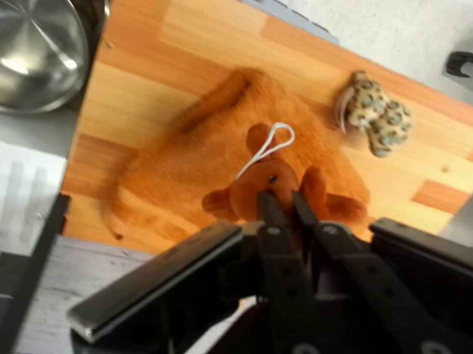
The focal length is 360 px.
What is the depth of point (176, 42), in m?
0.264
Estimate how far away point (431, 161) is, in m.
0.362
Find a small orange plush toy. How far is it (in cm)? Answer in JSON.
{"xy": [269, 176], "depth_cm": 17.6}
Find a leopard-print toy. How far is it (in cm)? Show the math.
Position in the image: (376, 114)
Opposite edges: (342, 93), (403, 143)
Size in the image = √((403 − 342)² + (143 − 93)²) = 79 px
True size ≈ 6.5 cm
Depth = focal length × true size / size in the image = 360 × 6.5 / 79 = 29.6 cm
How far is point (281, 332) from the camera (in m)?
0.074
